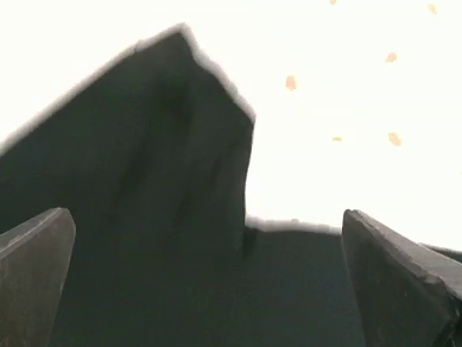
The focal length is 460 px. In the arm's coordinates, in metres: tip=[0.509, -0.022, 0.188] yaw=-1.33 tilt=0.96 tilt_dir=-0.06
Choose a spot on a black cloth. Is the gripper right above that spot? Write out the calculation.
Black cloth: pixel (195, 300)
Where the gripper would land: (117, 191)
Gap right in the picture ≈ 0.055 m
Gap up in the picture ≈ -0.077 m
Picture right, in the arm's axes = (cos(yaw), sin(yaw)) = (cos(-1.33), sin(-1.33)) = (0.238, -0.971)
Picture up, in the arm's axes = (-sin(yaw), cos(yaw)) = (0.971, 0.238)
Move = gap right × picture right + gap up × picture up = 0.055 × (0.238, -0.971) + (-0.077) × (0.971, 0.238) = (-0.062, -0.072) m
New position = tip + move = (0.509, -0.022) + (-0.062, -0.072) = (0.447, -0.094) m
Distance to move = √((-0.062)² + (-0.072)²) = 0.095 m
Lined up (within 0.02 m)? 0.095 ≥ 0.02, so no
